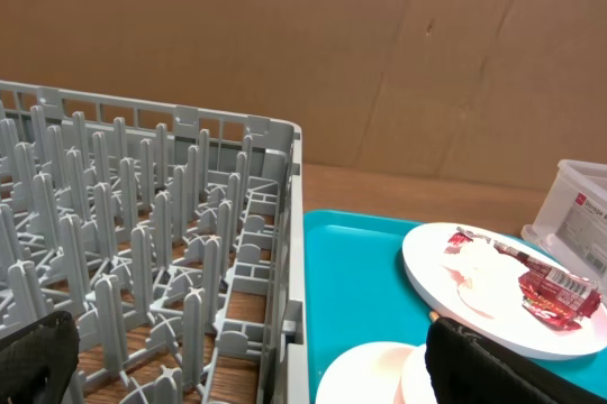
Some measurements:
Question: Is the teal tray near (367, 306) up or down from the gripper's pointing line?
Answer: down

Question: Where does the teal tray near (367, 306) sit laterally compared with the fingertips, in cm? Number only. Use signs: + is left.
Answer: -10.5

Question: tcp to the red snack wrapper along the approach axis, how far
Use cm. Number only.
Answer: 19.9

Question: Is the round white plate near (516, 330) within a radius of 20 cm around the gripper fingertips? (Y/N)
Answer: N

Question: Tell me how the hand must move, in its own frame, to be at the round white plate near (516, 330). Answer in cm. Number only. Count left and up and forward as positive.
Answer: -23.5, -17.2, 17.0

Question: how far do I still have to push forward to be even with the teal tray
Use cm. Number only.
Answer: 19.0

